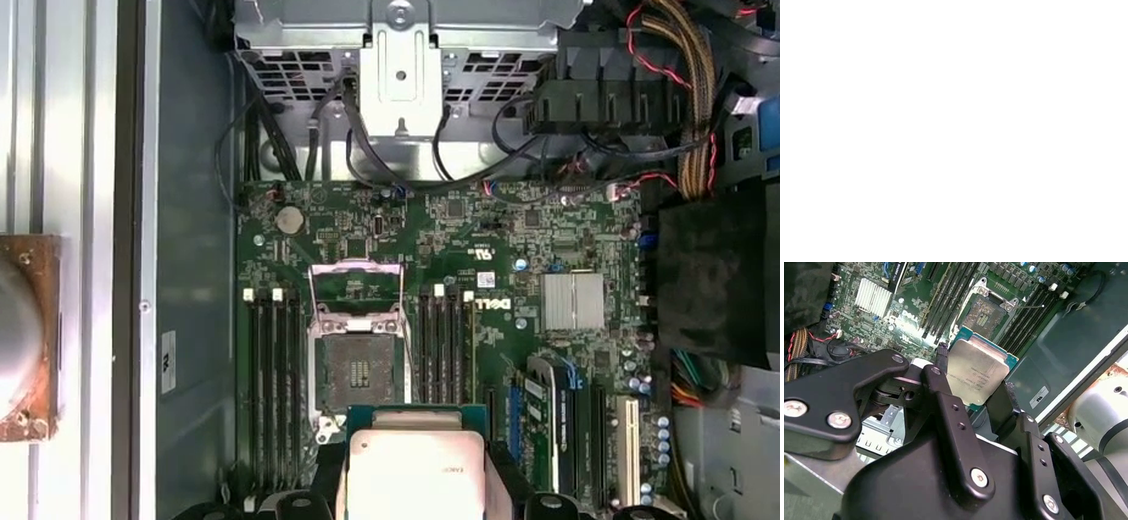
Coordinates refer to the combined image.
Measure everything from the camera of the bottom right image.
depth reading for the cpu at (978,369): 14.8 cm
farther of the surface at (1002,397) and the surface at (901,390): the surface at (1002,397)
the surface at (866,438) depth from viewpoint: 35.8 cm
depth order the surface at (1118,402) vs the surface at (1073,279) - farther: the surface at (1118,402)
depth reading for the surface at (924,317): 32.9 cm
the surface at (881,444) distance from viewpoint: 36.5 cm
